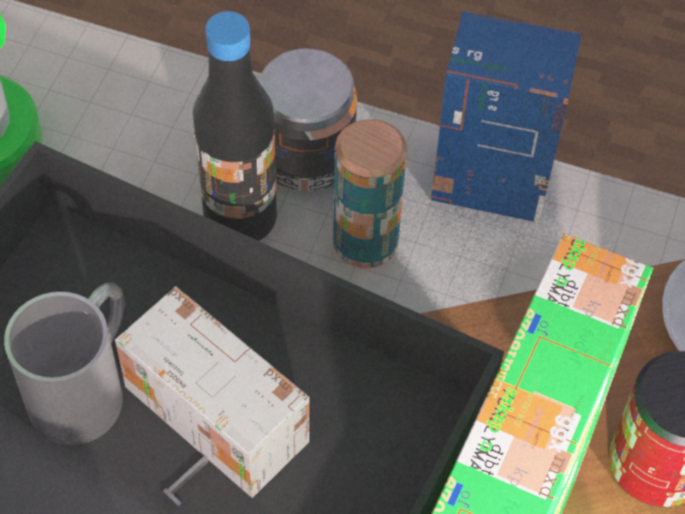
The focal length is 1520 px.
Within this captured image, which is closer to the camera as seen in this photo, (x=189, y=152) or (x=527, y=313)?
(x=527, y=313)

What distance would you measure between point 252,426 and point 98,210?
0.258m

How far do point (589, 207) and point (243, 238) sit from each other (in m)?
0.301

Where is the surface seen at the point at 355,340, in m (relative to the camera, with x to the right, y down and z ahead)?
(0.010, 0.065, 1.176)

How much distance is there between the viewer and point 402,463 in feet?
3.686

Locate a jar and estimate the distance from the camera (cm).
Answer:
(308, 115), 117.7 cm

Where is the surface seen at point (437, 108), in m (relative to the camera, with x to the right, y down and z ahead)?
(0.138, -0.215, 2.199)

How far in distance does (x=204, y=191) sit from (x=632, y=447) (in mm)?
381

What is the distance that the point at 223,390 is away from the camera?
42.08 inches

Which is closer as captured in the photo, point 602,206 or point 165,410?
point 165,410

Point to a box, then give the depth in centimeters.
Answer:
[214, 391], 106.8 centimeters

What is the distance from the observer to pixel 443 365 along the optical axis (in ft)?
3.739

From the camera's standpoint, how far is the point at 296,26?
7.471 ft

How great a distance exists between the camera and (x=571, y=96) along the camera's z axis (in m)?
2.216

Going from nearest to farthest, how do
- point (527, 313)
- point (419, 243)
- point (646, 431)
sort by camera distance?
1. point (527, 313)
2. point (646, 431)
3. point (419, 243)

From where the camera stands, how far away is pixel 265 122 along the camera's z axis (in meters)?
1.114

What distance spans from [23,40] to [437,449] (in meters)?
0.526

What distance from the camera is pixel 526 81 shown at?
3.647 feet

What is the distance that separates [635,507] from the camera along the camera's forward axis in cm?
111.2
